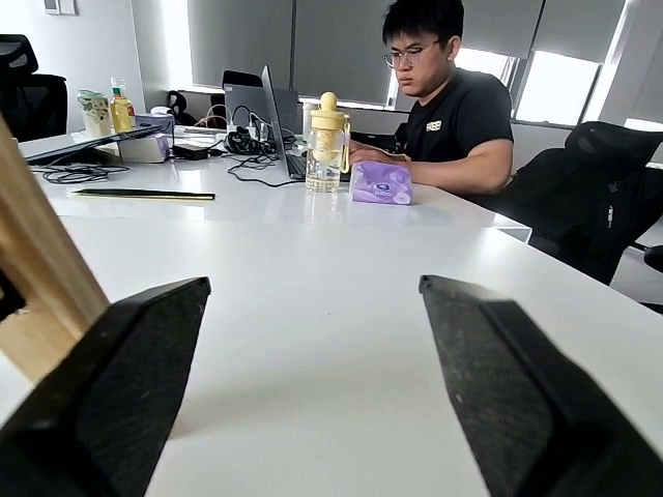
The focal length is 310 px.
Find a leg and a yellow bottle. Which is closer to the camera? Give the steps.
Leg: at (37, 280), depth ≈ 9.4 cm
Yellow bottle: at (324, 143), depth ≈ 62.4 cm
Comparison: 9.4 < 62.4
Answer: leg
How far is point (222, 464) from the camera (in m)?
0.149
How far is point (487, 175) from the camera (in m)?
0.775
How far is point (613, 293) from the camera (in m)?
0.349
